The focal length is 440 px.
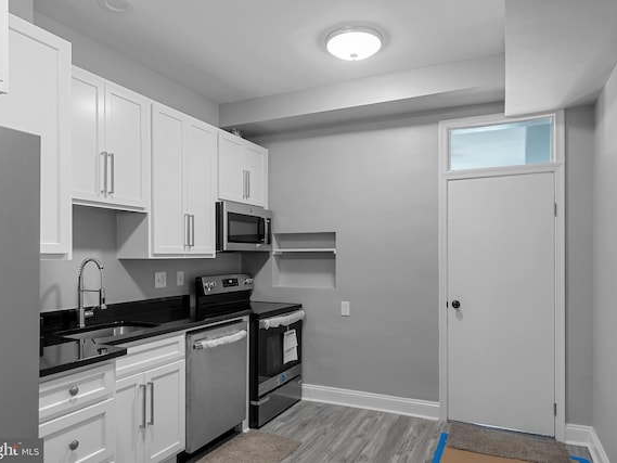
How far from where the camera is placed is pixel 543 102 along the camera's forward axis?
9.99 ft

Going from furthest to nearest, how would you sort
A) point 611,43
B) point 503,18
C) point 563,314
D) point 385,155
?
point 385,155 > point 563,314 > point 503,18 > point 611,43

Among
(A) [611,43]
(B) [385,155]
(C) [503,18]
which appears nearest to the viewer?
(A) [611,43]

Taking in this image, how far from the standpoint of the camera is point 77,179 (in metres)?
2.46

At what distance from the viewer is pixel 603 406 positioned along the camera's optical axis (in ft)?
9.01

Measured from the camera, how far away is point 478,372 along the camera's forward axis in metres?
3.45

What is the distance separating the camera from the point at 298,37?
2919mm

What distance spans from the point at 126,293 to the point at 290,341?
4.77 feet

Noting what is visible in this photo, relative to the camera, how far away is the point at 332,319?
160 inches

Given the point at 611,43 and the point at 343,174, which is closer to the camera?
the point at 611,43

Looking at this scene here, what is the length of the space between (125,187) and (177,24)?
1.07 metres

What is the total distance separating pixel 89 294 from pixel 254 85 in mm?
2111

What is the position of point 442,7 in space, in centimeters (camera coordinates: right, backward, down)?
(79, -255, -131)

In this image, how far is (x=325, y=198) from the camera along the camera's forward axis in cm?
413

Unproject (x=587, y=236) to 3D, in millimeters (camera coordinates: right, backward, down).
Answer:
(2032, -3163, 39)

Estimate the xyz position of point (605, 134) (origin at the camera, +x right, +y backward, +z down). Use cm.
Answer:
(189, -276, -61)

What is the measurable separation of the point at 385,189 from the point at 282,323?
147 centimetres

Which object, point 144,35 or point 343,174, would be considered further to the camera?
point 343,174

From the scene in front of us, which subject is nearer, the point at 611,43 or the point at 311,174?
the point at 611,43

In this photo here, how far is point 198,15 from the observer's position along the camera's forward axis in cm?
267

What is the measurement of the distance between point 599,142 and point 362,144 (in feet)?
5.96

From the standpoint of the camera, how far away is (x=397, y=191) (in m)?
3.83

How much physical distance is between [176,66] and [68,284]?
179cm
